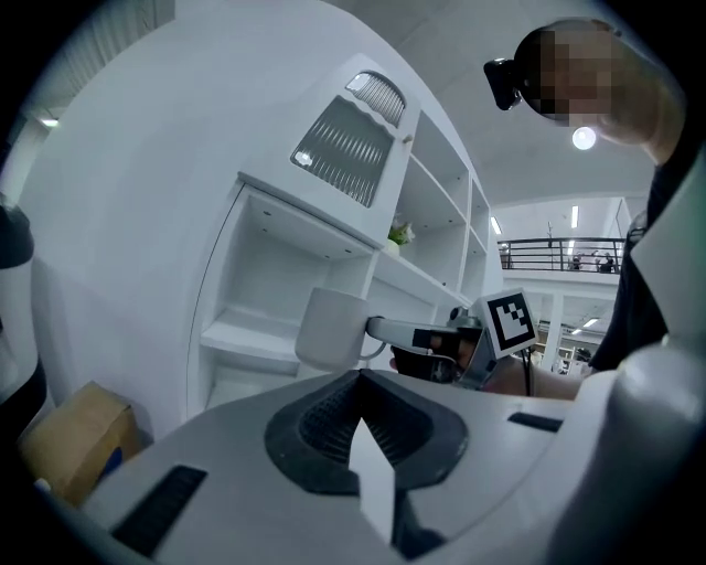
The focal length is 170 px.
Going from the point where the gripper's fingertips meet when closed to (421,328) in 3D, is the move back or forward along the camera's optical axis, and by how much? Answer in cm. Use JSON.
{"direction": "forward", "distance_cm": 5.8}

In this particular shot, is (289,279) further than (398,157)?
Yes

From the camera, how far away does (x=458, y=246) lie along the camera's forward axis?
1.974 ft

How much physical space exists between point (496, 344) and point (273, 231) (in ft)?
1.52

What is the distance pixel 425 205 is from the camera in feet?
1.95

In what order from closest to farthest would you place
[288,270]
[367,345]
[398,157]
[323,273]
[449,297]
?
1. [398,157]
2. [288,270]
3. [323,273]
4. [449,297]
5. [367,345]

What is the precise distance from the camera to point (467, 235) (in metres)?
0.59

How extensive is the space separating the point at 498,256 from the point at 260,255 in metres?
2.39

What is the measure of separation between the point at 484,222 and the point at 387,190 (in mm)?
806

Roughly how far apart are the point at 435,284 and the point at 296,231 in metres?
0.42

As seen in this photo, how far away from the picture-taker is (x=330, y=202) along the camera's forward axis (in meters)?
0.28

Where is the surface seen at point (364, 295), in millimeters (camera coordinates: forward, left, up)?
(344, -21, -24)

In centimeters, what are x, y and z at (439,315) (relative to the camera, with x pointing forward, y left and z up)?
(89.2, -49.0, -18.2)

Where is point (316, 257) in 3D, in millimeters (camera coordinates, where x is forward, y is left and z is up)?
(514, 122, 82)

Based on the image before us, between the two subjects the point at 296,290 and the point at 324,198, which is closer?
the point at 324,198

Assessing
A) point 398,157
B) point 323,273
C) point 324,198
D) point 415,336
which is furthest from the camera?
point 323,273

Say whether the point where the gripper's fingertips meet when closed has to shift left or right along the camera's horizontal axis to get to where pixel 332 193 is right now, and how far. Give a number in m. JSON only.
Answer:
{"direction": "left", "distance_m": 0.047}

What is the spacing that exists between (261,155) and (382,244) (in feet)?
0.90

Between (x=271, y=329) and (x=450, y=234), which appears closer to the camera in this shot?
(x=271, y=329)

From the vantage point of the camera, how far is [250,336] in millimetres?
279

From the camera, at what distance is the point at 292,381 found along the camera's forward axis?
1.602 ft

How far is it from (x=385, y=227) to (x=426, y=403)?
33.1 cm

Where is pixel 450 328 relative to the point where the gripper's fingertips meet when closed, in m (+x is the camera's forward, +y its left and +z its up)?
(0.051, -0.095, 0.005)

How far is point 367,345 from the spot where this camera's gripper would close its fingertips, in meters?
0.59

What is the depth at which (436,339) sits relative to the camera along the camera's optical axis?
0.16m

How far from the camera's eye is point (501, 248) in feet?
12.11

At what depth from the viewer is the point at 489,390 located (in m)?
0.13
